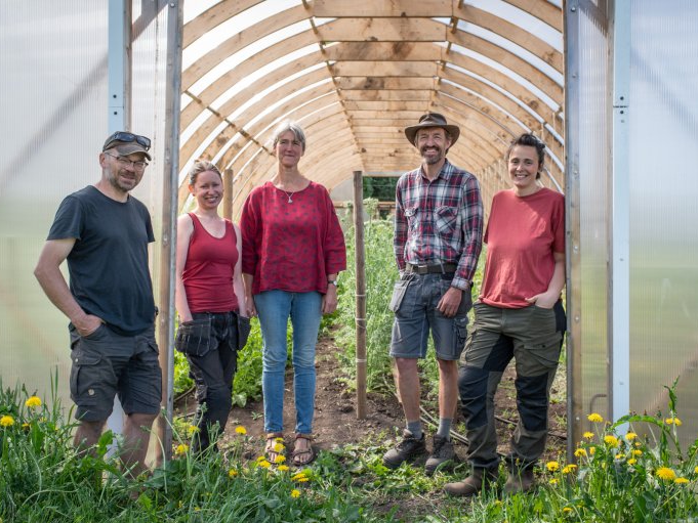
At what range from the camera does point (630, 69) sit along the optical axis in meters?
3.33

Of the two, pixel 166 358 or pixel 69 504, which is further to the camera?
pixel 166 358

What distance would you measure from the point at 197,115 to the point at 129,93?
429cm

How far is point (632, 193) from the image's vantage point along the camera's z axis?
10.9 ft

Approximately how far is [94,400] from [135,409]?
0.24 m

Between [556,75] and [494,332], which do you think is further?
[556,75]

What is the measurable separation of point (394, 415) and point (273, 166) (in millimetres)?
8321

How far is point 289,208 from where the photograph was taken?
162 inches

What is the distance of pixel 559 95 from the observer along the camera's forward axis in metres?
7.43

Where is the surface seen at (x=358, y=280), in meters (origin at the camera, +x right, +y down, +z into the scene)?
(0.07, 0.14, 5.14)

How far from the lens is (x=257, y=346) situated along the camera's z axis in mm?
6021

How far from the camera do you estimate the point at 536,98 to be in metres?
8.32

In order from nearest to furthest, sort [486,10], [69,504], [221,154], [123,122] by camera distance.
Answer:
[69,504] → [123,122] → [486,10] → [221,154]

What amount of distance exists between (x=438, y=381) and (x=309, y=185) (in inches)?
89.4

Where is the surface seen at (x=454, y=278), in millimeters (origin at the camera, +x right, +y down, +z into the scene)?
(600, 99, 3956)

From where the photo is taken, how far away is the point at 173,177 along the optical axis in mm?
3525

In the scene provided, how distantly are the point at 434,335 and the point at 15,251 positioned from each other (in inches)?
92.5

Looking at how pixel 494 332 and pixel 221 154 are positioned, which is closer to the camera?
pixel 494 332

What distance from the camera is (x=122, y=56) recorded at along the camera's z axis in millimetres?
3477

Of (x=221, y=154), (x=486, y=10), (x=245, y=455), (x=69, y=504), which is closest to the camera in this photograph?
(x=69, y=504)

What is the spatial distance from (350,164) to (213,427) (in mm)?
15569

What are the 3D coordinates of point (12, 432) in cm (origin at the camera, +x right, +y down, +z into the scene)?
(-135, 69, 279)

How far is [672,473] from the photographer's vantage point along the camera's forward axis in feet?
7.70
